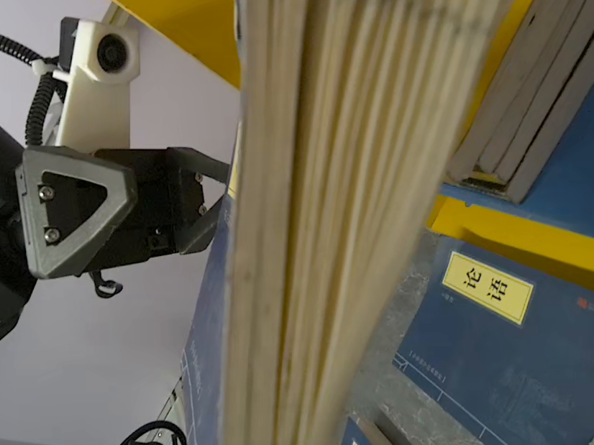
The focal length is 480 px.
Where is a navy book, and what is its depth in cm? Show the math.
Position in the image: (527, 354)
Opposite edges: (471, 432), (562, 280)
Span in pixels = sqrt((562 - 471)^2 + (432 - 280)^2) = 177 px
Real span ≈ 12.8 cm
Depth = focal length * real span / span in pixels = 480 * 12.8 / 177 = 34.7 cm
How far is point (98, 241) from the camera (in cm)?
22.9
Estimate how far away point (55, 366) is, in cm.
82.9
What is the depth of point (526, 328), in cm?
36.5
